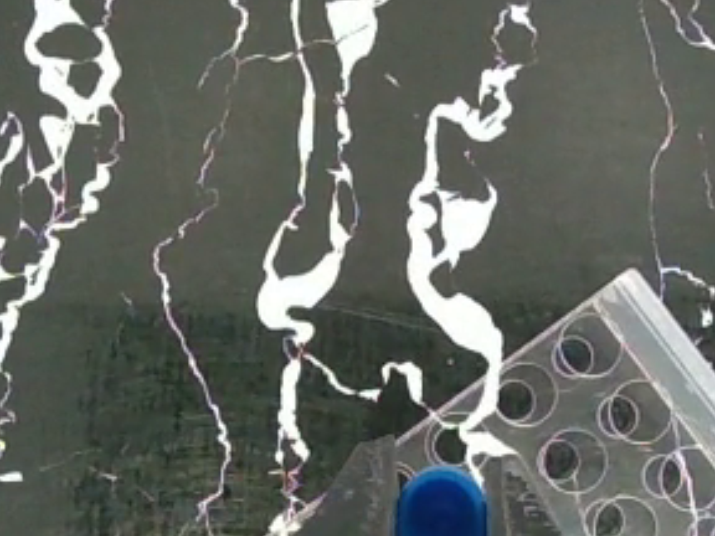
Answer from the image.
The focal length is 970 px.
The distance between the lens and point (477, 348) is 252 millimetres.
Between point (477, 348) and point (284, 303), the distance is 52 millimetres.
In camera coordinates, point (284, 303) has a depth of 259 millimetres.
